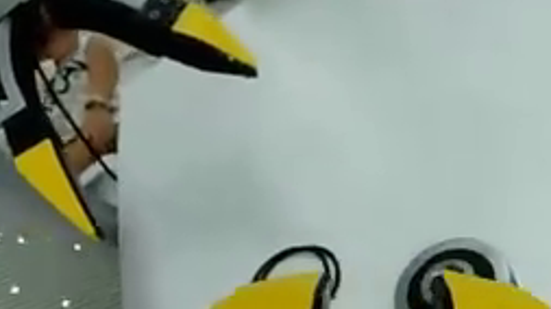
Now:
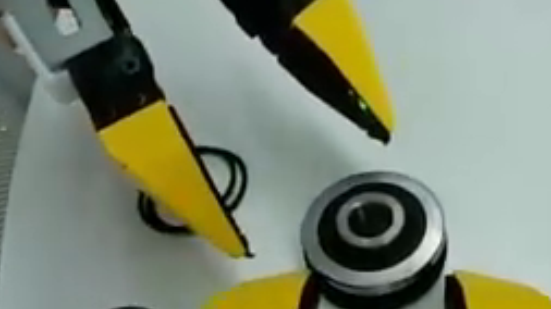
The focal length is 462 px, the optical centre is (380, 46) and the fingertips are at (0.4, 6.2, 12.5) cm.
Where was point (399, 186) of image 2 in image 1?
[465, 248]
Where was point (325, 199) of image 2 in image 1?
[410, 271]
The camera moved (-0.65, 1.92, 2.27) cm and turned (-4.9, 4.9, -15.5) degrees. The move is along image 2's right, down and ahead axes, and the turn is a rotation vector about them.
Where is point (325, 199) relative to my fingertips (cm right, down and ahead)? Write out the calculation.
In image 1: (410, 271)
Lens distortion: too large to triangulate
Depth ≈ 13.4 cm
Right of the camera ≈ -1.7 cm
Down from the camera ≈ 4.6 cm
Offset = (right, down, depth) - fingertips = (-1.7, 4.6, 13.4) - (0.4, 6.2, 12.5) = (-2.1, -1.6, 0.9) cm
Between the fingers? maybe
